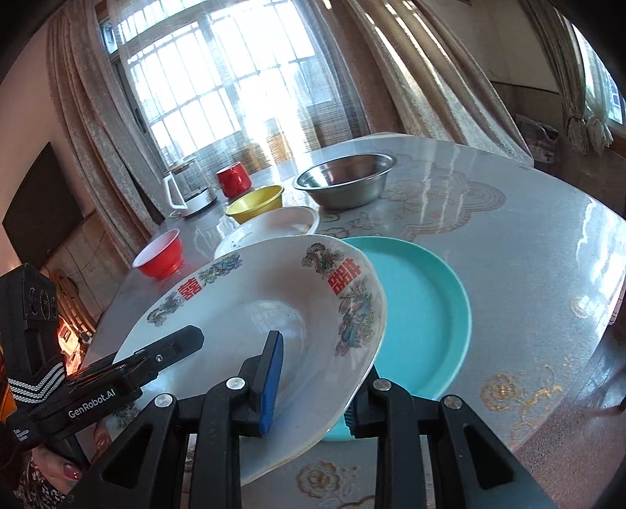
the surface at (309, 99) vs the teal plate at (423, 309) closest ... the teal plate at (423, 309)
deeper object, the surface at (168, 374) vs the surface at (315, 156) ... the surface at (315, 156)
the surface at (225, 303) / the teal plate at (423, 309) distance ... 0.165 meters
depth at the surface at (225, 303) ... 0.199 meters
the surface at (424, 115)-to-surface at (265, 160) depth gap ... 0.342 meters
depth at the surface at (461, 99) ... 0.717 meters
